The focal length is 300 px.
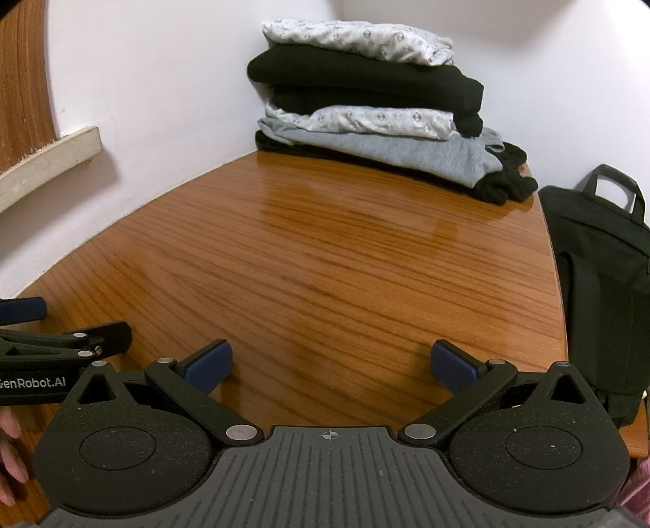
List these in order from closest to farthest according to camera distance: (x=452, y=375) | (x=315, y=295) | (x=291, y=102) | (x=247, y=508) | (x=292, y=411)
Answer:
(x=247, y=508) → (x=452, y=375) → (x=292, y=411) → (x=315, y=295) → (x=291, y=102)

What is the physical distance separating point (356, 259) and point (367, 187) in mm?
132

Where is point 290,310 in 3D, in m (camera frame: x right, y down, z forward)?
(-0.025, 0.021, 0.176)

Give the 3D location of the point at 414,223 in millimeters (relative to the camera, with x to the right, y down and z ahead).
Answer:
(70, -44, 256)

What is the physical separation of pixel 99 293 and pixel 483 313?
275 mm

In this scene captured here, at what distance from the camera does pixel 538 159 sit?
20.17 inches

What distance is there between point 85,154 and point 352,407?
0.269m

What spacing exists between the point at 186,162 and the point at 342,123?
0.673ft

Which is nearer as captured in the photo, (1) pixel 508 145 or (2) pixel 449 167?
(2) pixel 449 167

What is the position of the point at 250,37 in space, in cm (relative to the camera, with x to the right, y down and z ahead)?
(-12.1, -34.7, 33.2)

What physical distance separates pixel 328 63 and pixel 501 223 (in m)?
0.282

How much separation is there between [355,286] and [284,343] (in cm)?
6.0

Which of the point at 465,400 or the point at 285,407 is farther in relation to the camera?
the point at 285,407

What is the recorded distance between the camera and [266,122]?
399 mm

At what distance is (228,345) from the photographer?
0.417ft

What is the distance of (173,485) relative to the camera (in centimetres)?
3.7

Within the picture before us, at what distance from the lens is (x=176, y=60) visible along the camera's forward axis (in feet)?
0.817

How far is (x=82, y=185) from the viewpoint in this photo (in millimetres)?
206

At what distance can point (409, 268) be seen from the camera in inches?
8.11

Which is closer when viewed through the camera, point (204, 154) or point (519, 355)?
point (519, 355)

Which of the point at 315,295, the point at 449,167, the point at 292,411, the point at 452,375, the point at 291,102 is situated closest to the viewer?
the point at 452,375

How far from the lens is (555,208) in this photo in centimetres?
47.0

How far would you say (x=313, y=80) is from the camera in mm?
343
